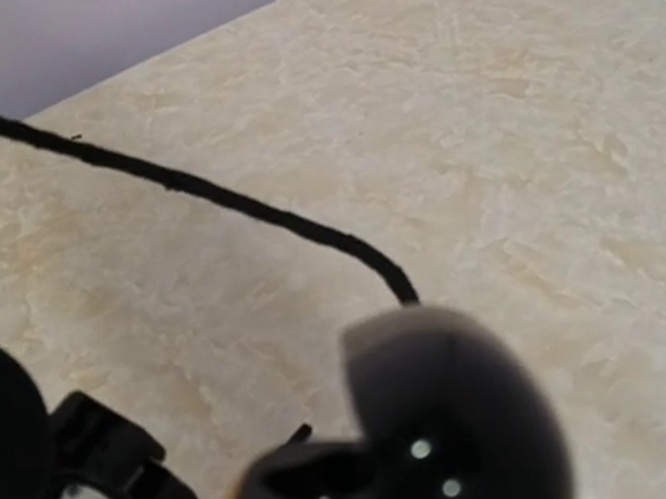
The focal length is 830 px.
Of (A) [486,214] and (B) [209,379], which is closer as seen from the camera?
(B) [209,379]

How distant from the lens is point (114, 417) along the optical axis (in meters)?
0.296

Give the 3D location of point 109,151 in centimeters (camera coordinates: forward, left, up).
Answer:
(67.6, 18.8, 8.2)

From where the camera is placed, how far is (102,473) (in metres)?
0.273

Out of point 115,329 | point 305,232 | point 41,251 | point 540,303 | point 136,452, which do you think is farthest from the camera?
point 41,251

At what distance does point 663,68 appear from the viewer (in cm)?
59.2

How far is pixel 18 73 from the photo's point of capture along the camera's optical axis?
0.784 m

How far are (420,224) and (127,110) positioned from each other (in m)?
0.335

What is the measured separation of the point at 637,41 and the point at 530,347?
334 millimetres

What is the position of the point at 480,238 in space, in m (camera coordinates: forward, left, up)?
(0.493, -0.089, 0.006)

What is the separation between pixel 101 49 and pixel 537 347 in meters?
0.587

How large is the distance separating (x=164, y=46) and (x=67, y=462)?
0.651 metres

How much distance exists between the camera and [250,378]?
448 mm

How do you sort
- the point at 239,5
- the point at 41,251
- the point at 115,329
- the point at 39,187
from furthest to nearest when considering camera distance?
the point at 239,5, the point at 39,187, the point at 41,251, the point at 115,329

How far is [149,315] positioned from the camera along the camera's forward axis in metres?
0.505

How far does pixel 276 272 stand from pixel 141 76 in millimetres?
353

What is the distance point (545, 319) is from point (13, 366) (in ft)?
1.030

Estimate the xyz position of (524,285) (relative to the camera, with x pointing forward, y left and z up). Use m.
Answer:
(0.456, -0.107, -0.021)

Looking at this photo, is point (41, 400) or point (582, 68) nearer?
point (41, 400)

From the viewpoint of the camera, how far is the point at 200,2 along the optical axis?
85.6 centimetres

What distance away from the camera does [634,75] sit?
1.952 ft

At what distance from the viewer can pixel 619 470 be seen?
0.355 m
